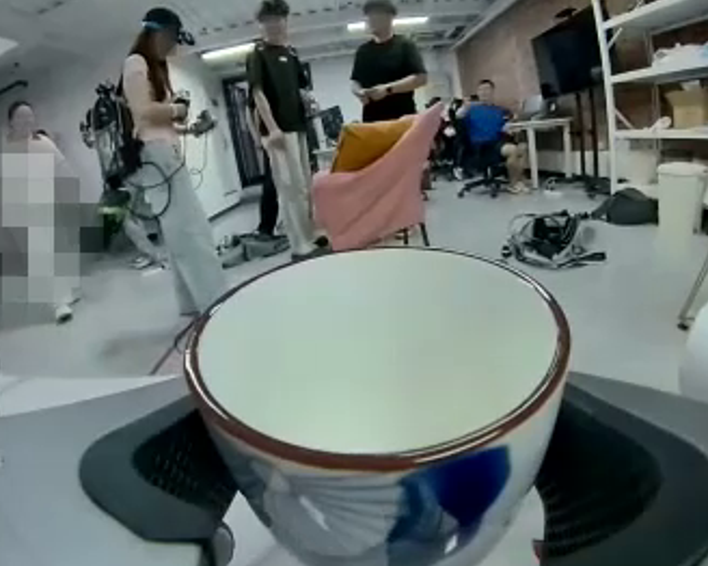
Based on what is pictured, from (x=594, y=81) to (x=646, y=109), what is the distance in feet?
1.681

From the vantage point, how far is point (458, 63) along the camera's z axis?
16.193 ft

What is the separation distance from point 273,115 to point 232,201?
4114mm

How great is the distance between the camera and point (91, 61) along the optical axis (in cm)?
308.5

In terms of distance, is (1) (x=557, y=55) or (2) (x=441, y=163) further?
(2) (x=441, y=163)

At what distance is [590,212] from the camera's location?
202.5 cm

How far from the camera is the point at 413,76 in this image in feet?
6.099

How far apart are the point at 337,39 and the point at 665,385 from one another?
5.443m

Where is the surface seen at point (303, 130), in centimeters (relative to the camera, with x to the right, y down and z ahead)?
(-36.3, -102.0, 205.7)

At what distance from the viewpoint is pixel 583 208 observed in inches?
84.00

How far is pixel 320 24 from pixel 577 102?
12.057 feet

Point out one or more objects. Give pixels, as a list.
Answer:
- bowl (374, 383)

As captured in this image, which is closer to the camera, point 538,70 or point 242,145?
point 538,70

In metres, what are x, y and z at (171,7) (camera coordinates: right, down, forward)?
(-2.315, -3.136, 2.799)

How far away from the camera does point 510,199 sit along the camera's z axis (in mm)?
2828

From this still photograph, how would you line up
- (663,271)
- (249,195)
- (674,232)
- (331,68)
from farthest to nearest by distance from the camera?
(249,195)
(331,68)
(674,232)
(663,271)

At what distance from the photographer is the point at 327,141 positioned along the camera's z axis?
3.058 meters

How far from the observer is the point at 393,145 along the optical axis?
52.54 inches
